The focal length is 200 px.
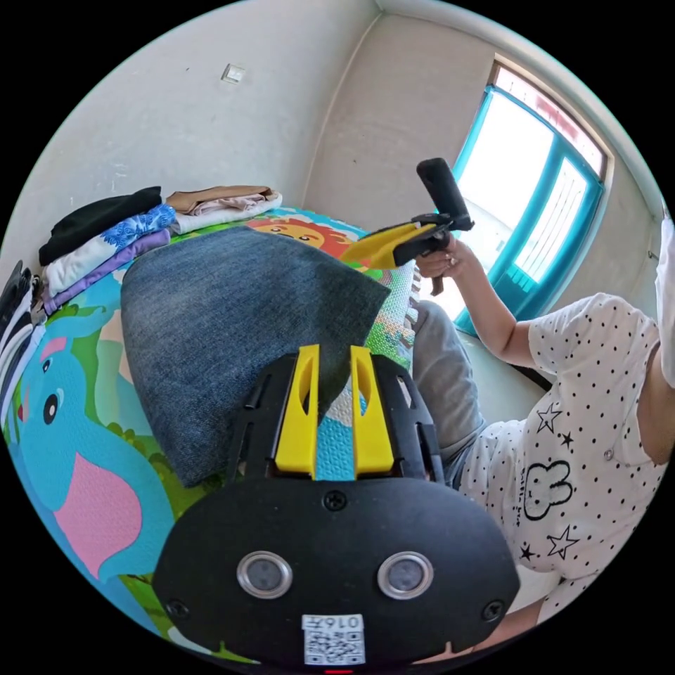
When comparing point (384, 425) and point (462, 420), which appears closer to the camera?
point (384, 425)

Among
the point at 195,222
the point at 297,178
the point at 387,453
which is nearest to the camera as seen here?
the point at 387,453

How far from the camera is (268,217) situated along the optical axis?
0.76 m

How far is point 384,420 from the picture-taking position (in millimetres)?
76

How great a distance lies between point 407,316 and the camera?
0.47 m

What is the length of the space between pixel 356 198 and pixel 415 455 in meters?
2.20

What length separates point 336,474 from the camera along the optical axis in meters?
0.20

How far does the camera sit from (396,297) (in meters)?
0.51

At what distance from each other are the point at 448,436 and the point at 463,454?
73mm

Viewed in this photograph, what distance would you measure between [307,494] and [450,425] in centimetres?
60.7

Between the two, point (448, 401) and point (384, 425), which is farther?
point (448, 401)

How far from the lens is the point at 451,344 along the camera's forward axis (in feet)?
1.80

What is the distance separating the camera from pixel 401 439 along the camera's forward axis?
6.8cm

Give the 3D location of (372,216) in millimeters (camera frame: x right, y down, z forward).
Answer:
(335, -1280, 1744)

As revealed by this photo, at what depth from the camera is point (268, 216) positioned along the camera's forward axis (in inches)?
30.59

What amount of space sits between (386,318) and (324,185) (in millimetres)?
1995

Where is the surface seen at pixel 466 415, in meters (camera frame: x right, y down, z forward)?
(0.382, 0.216, 0.499)

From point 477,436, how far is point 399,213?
197.3cm

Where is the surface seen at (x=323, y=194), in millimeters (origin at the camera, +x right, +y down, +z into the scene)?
(-160, -1544, 1715)

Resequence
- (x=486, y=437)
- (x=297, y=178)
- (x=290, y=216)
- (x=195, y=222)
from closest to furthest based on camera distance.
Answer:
(x=486, y=437), (x=195, y=222), (x=290, y=216), (x=297, y=178)

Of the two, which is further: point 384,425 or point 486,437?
point 486,437

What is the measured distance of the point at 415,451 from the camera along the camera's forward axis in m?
0.06

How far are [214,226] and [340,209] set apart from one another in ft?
5.20
